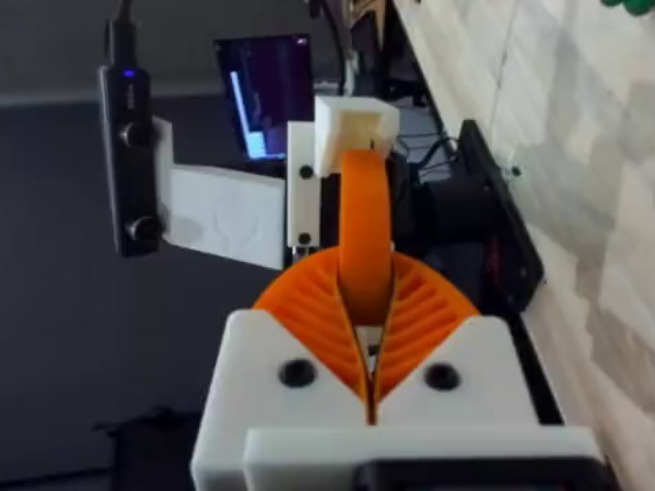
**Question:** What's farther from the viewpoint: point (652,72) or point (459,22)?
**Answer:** point (459,22)

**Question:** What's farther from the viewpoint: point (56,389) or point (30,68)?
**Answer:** point (30,68)

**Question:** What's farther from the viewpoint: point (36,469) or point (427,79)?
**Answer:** point (36,469)

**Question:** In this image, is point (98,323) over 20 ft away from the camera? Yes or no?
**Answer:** no

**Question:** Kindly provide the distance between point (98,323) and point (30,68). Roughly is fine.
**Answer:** 6 ft

